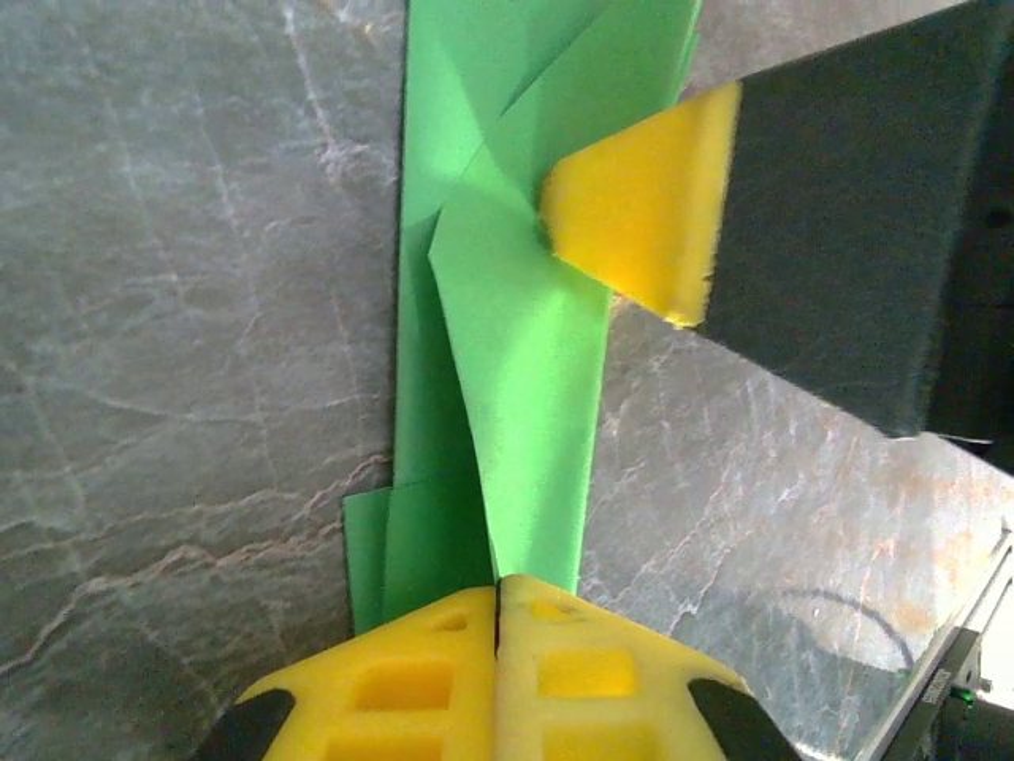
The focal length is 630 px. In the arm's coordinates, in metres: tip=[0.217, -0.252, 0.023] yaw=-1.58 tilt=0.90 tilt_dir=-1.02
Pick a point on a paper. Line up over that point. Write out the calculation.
Paper: at (523, 349)
Spot straight below the gripper: (448, 591)
Gap right in the image ≈ 0.018 m
Gap up in the image ≈ 0.040 m
Image right, in the arm's axes = (cos(yaw), sin(yaw)) = (cos(-1.58), sin(-1.58)) = (-0.009, -1.000)
Image up, in the arm's axes = (-sin(yaw), cos(yaw)) = (1.000, -0.009)
Move = gap right · image right + gap up · image up = 0.018 · (-0.009, -1.000) + 0.040 · (1.000, -0.009) = (0.040, -0.018) m
Target = tip + move = (0.217, -0.252) + (0.040, -0.018) = (0.257, -0.270) m
Length of the move = √(0.040² + (-0.018)²) = 0.044 m
Lined up already (within 0.02 m)? 0.044 ≥ 0.02, so no
